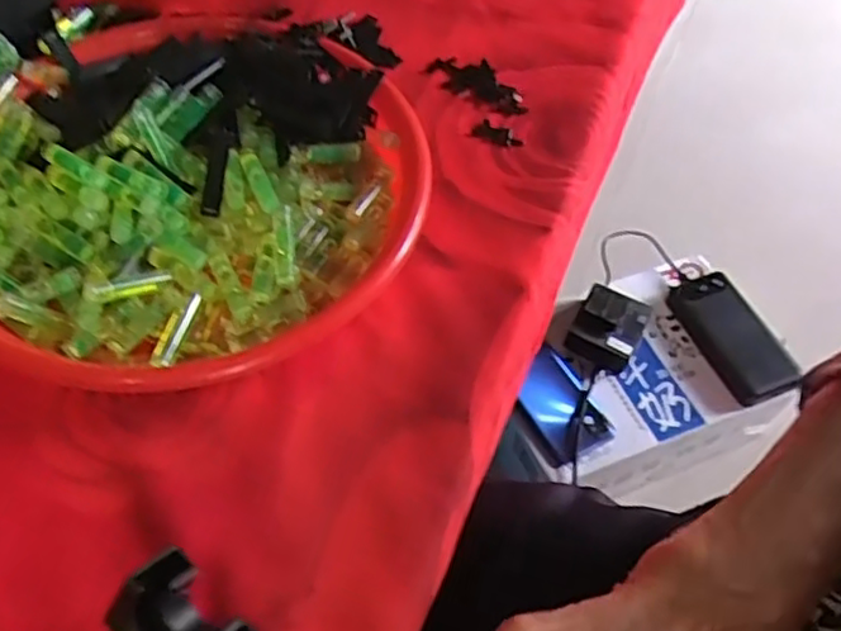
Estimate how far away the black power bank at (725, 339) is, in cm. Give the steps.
Edges: (689, 278), (776, 396)
Real size ≈ 15.7 cm
Size in the image = √((776 - 689)² + (396 - 278)²) = 147 px
Focal length ≈ 790 px
Depth = focal length · real size / size in the image = 790 · 15.7 / 147 = 84.4 cm
